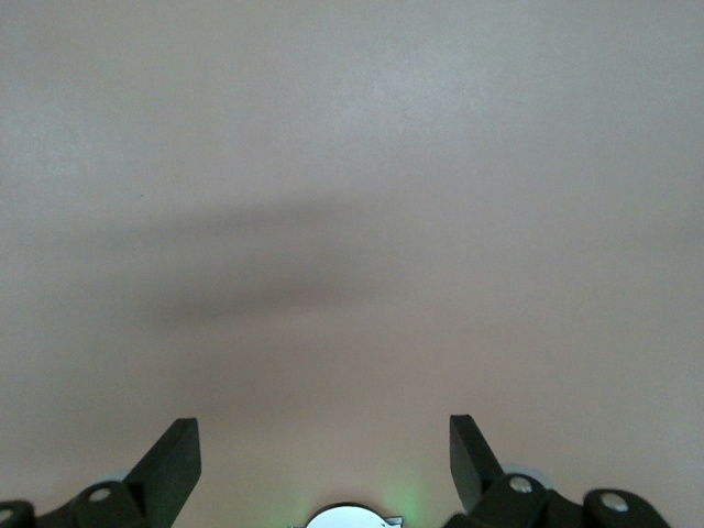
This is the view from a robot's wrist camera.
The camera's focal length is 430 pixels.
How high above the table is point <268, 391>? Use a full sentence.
Measured up from the table, point <268, 391> is at 0.000 metres.
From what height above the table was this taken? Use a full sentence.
The lens's height over the table is 0.543 metres.
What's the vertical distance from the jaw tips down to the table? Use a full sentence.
The fingertips are 0.401 metres off the table.
